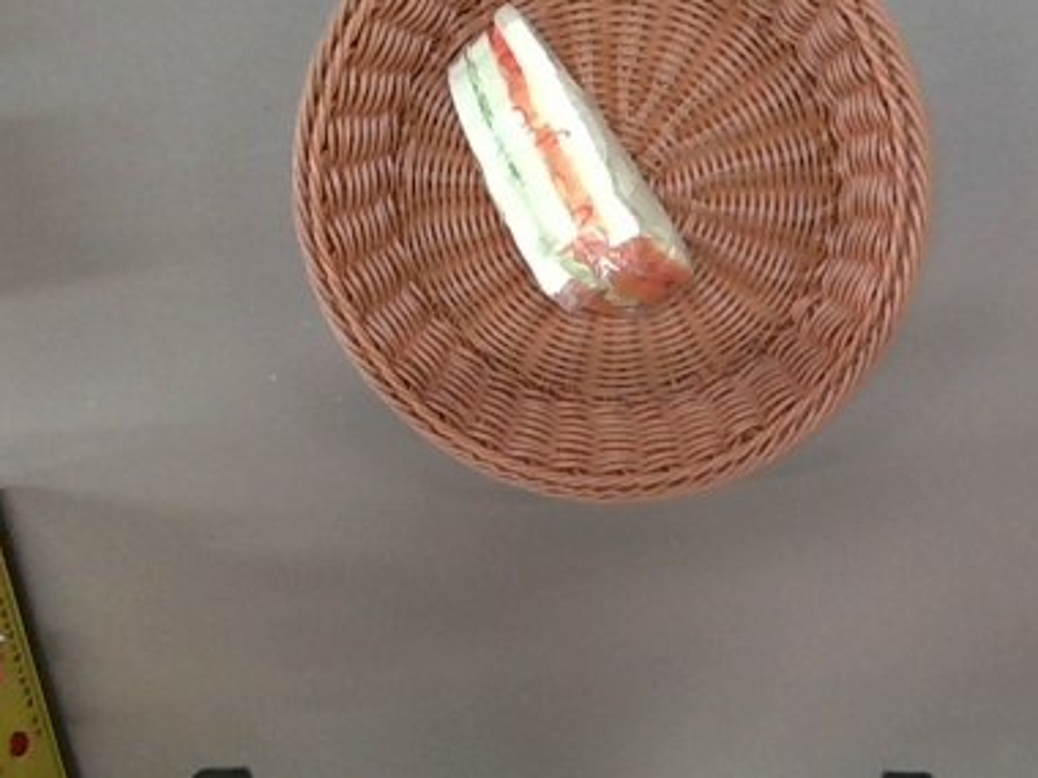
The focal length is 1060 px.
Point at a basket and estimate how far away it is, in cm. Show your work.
Pixel: (741, 58)
Edge pixels: (296, 173), (927, 173)
Size in the image = 927 - 296 = 631 px
Actual size ≈ 28.8 cm
Distance = focal length · actual size / size in the image = 1060 · 28.8 / 631 = 48.4 cm
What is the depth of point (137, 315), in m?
0.563
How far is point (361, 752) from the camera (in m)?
0.646
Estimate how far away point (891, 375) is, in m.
0.565
